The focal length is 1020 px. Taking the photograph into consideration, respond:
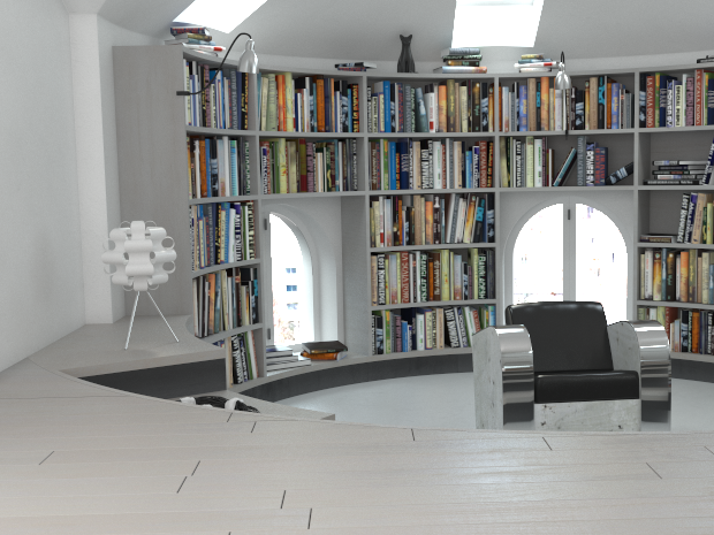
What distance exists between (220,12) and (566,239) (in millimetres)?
2962

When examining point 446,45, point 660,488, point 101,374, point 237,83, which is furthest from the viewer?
point 446,45

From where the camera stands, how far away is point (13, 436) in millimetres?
2868

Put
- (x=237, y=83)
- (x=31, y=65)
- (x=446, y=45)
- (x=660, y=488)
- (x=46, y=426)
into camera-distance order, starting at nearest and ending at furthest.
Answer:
(x=660, y=488), (x=46, y=426), (x=31, y=65), (x=237, y=83), (x=446, y=45)

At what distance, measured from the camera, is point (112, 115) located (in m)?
5.15

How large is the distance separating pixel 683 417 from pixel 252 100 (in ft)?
10.1

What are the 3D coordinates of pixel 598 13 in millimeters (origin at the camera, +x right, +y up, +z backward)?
(1591, 1677, -6711)

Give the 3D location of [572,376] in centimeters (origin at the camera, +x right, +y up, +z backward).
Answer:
(102, -51, -475)

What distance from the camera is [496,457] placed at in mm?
2524

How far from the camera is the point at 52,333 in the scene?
4485 millimetres

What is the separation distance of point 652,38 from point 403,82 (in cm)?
170

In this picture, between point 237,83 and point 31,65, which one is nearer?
point 31,65

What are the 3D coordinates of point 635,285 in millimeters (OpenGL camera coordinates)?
(1874, -124, -6808)

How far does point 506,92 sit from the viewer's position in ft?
22.7

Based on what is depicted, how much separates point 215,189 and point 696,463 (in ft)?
12.7

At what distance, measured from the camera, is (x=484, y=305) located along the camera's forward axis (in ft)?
24.0

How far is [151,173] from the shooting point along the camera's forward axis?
523cm

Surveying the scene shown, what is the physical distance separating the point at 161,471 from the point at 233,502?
12.8 inches

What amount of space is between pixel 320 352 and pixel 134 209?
1904mm

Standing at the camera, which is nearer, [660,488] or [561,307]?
[660,488]

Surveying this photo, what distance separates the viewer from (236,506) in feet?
7.23

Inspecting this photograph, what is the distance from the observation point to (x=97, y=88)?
16.1ft

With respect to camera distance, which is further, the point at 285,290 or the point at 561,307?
the point at 285,290
